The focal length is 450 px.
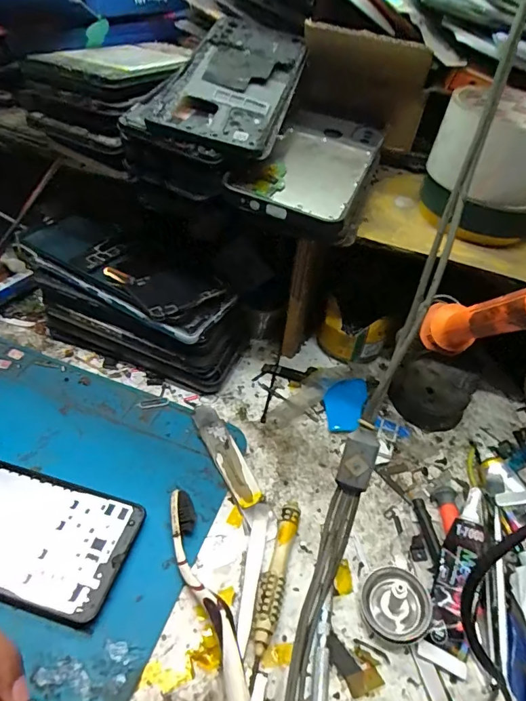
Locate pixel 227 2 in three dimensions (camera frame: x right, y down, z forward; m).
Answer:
(-0.029, -0.282, 0.362)

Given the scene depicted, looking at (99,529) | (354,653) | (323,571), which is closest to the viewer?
(323,571)

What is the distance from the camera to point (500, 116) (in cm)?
33.5

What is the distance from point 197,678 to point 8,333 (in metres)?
0.338

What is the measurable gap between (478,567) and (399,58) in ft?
1.123

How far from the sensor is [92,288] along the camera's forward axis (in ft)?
1.181

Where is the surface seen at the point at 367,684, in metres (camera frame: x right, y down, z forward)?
(0.058, 0.187, 0.251)

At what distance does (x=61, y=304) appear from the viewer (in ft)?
1.266

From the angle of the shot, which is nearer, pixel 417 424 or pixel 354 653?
pixel 354 653

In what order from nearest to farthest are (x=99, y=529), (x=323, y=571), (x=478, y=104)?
1. (x=323, y=571)
2. (x=99, y=529)
3. (x=478, y=104)

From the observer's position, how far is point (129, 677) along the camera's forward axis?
240 millimetres

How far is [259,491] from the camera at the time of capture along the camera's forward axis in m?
0.326

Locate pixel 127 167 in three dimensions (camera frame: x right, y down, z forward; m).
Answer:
(-0.099, -0.134, 0.327)

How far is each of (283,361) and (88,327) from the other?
178mm

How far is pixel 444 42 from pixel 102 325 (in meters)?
0.342

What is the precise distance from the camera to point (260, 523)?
0.310m

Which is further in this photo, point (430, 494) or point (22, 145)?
point (22, 145)

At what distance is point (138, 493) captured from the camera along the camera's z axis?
314mm

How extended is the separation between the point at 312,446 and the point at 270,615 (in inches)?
5.20

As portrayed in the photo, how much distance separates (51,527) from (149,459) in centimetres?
7.7

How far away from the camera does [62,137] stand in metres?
0.333

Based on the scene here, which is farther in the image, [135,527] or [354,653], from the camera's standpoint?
[135,527]

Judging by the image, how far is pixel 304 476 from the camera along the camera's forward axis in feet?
1.119
